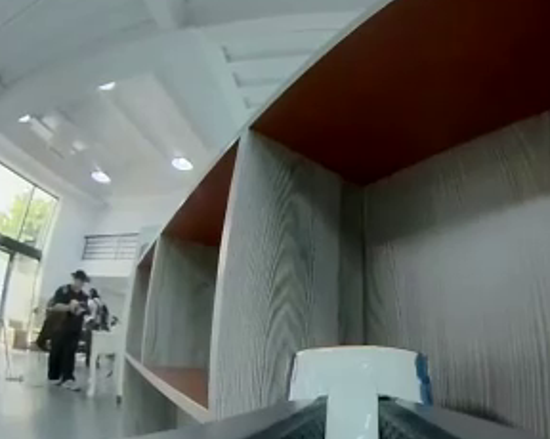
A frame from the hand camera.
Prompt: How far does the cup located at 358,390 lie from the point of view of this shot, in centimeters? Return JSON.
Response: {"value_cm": 9.5}

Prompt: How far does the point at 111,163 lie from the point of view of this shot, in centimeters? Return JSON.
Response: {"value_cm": 471.4}

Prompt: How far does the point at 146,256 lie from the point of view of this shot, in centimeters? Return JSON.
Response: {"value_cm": 61.5}

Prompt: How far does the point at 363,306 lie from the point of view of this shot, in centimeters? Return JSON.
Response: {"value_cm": 24.5}

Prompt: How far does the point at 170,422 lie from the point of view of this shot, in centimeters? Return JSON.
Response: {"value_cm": 63.8}

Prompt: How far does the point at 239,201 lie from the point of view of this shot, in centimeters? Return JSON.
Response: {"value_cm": 20.7}

